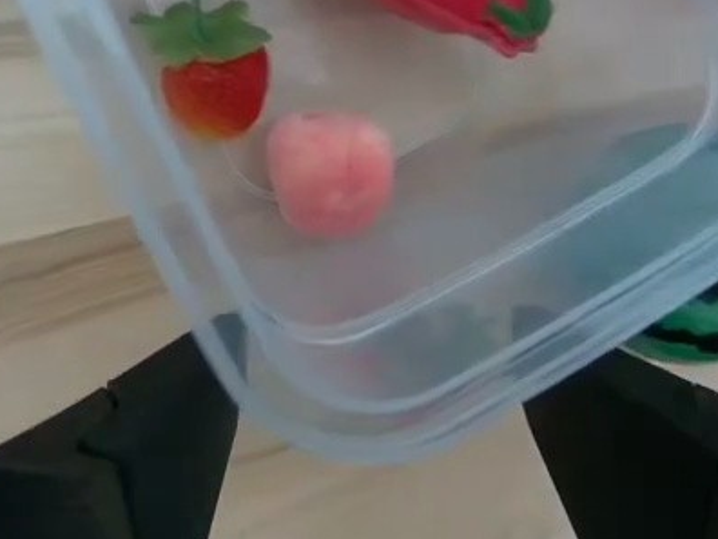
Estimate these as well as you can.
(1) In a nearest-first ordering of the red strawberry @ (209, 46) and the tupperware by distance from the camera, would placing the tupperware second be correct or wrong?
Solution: correct
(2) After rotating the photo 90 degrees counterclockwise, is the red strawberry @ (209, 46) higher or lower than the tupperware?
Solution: lower
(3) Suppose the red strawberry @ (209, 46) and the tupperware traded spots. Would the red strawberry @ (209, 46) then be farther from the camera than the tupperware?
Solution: yes
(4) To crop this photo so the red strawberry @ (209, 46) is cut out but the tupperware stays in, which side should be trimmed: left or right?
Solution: left
